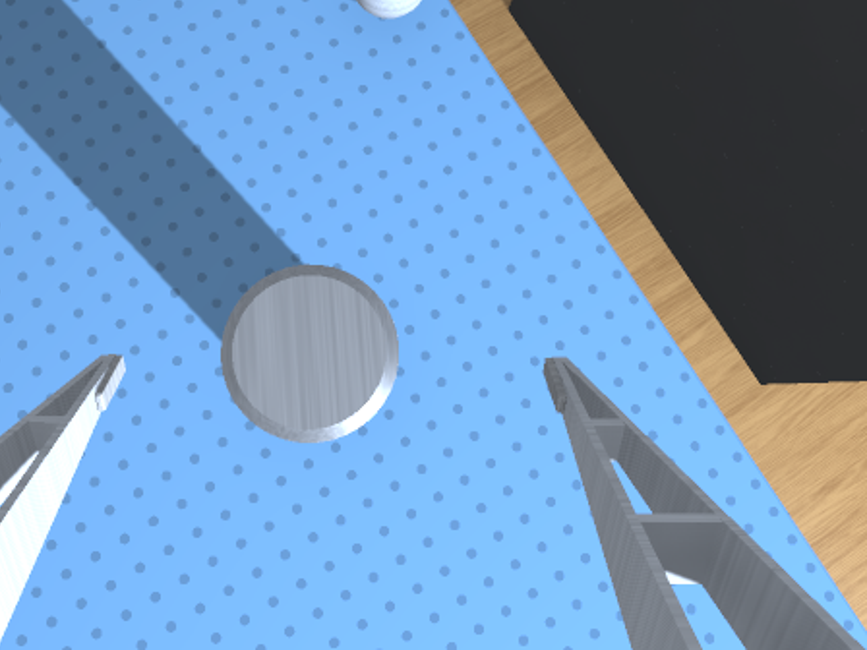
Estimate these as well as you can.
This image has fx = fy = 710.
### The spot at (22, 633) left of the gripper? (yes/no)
yes

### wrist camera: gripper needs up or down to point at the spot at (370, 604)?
It has to go down to point at the spot at (370, 604).

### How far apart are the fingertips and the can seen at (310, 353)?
My estimate: 1.0 inches.

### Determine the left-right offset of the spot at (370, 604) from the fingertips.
Around 0.4 inches to the right.

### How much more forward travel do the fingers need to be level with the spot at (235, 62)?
The spot at (235, 62): 8.7 inches.

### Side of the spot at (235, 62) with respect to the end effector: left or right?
That's left.

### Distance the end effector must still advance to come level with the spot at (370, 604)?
2.4 inches in the pointing direction.

